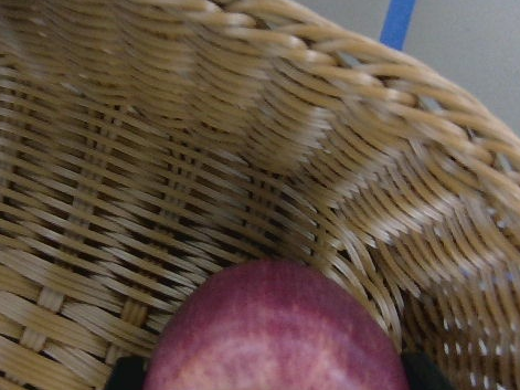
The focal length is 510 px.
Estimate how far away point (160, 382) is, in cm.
13.1
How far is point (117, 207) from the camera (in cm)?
19.6
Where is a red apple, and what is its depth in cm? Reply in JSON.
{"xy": [272, 364], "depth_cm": 12.5}
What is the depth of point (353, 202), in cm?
18.9
